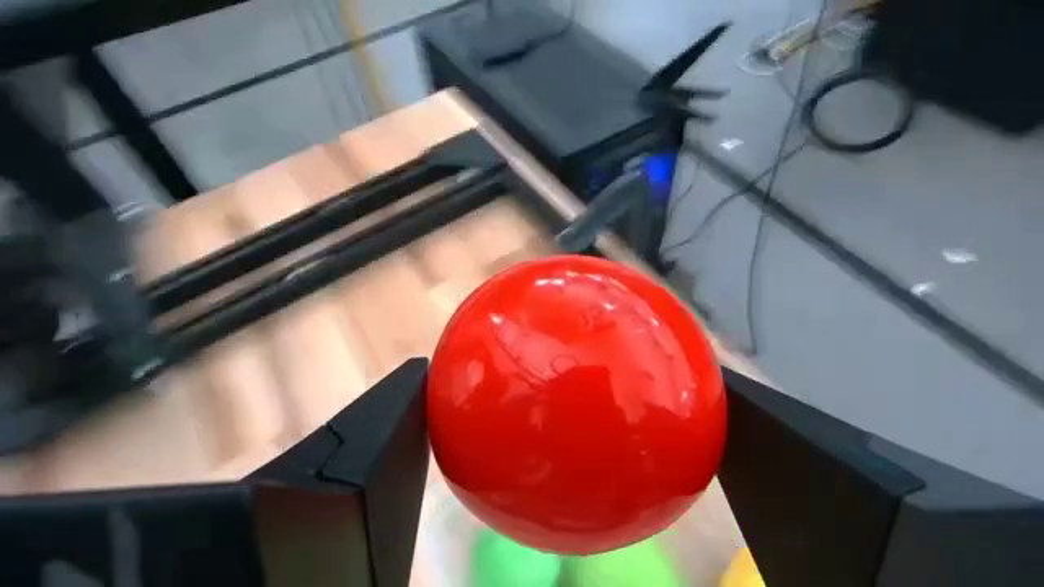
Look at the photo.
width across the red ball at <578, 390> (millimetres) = 49
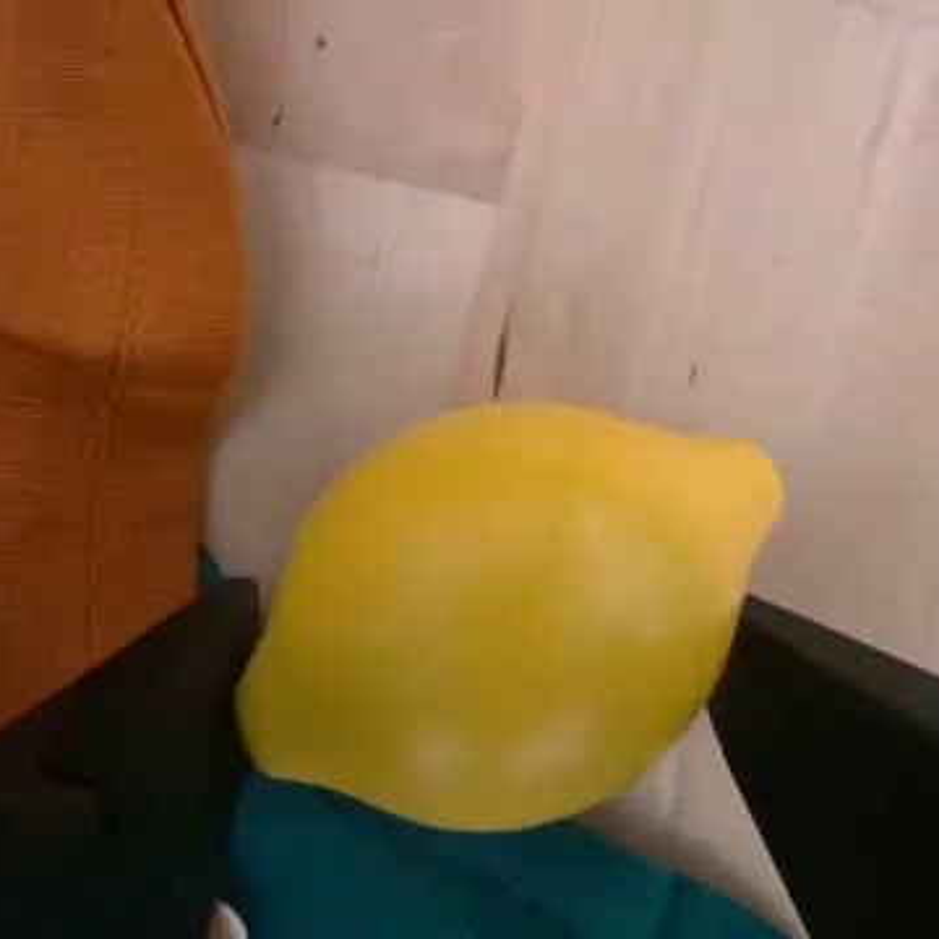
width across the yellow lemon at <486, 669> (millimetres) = 45
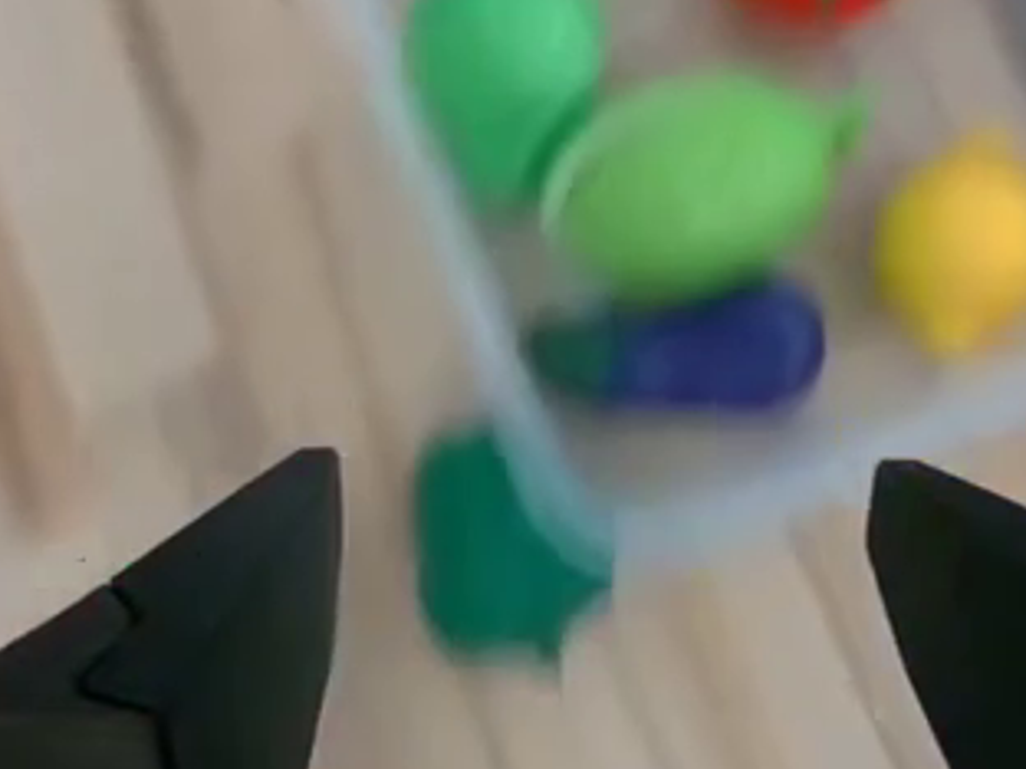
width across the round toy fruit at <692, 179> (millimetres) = 63
